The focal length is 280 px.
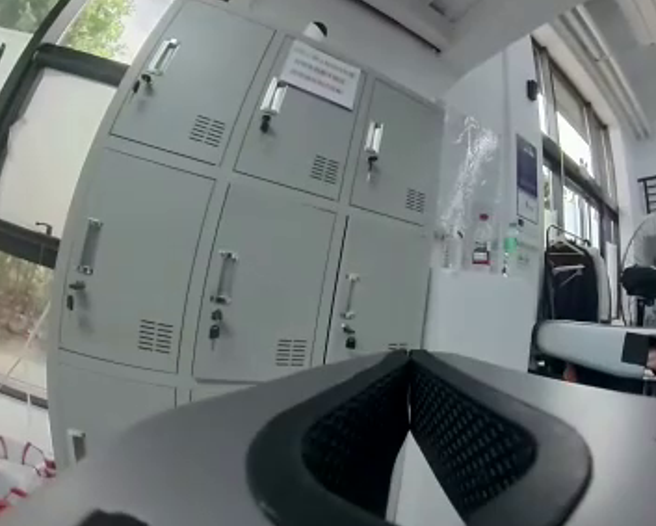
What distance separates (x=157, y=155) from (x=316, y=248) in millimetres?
408

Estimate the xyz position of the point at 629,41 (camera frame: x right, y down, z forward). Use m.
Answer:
(4.443, -3.284, 1.821)

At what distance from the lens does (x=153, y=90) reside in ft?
1.76

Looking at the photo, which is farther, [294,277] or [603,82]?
[603,82]

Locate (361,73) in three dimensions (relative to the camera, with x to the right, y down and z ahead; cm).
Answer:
(7.3, -54.4, 69.5)

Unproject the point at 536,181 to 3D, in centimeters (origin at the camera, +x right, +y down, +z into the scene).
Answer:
(165.5, -62.0, 178.0)

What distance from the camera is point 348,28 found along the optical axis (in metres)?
1.15

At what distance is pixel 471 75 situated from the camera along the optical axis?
1.48 m

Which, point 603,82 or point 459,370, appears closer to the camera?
point 459,370

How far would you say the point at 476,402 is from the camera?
7.2 centimetres

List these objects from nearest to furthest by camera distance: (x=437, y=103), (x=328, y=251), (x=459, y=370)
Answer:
(x=459, y=370), (x=328, y=251), (x=437, y=103)

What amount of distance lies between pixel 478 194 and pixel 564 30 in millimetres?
4102

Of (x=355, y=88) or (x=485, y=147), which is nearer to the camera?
(x=355, y=88)

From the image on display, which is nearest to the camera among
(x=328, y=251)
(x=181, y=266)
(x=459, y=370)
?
(x=459, y=370)

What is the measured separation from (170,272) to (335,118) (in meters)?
0.53

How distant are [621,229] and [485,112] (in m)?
4.79

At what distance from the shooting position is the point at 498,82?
62.95 inches

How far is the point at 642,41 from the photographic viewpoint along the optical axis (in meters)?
1.67

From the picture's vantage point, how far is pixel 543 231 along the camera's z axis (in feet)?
6.07

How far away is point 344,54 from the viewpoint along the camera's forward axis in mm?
674

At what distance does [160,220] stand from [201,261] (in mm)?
118

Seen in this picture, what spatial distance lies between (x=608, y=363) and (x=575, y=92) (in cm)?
547.9

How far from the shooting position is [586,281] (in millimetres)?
1625
